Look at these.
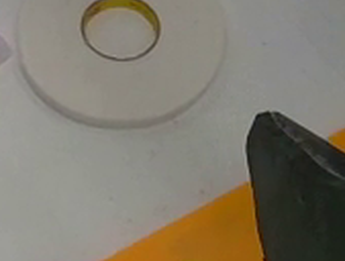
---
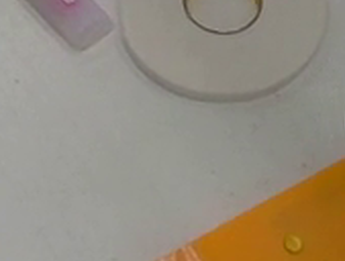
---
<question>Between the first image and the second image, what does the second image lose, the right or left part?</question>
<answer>right</answer>
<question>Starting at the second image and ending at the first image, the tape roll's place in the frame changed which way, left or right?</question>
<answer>left</answer>
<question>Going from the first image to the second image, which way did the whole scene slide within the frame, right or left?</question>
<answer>right</answer>
